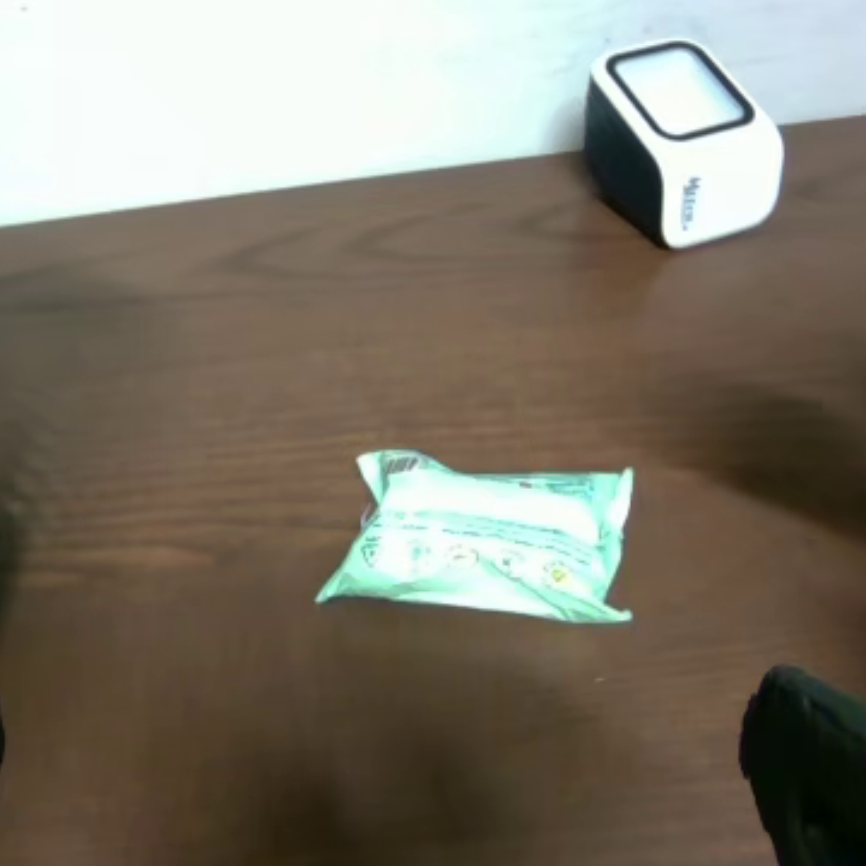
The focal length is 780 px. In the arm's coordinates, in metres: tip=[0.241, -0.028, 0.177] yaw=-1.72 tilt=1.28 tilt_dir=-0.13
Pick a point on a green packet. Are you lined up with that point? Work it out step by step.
Green packet: pixel (491, 542)
Where the gripper would land, going straight down: below the picture
Gap right in the picture ≈ 0.038 m
Gap up in the picture ≈ 0.156 m
Picture right, in the arm's axes = (cos(yaw), sin(yaw)) = (cos(-1.72), sin(-1.72)) = (-0.149, -0.989)
Picture up, in the arm's axes = (-sin(yaw), cos(yaw)) = (0.989, -0.149)
Move = gap right · picture right + gap up · picture up = 0.038 · (-0.149, -0.989) + 0.156 · (0.989, -0.149) = (0.149, -0.061) m
Target = tip + move = (0.241, -0.028) + (0.149, -0.061) = (0.390, -0.089) m
Length of the move = √(0.149² + (-0.061)²) = 0.161 m
Lined up (within 0.02 m)? 0.161 ≥ 0.02, so no
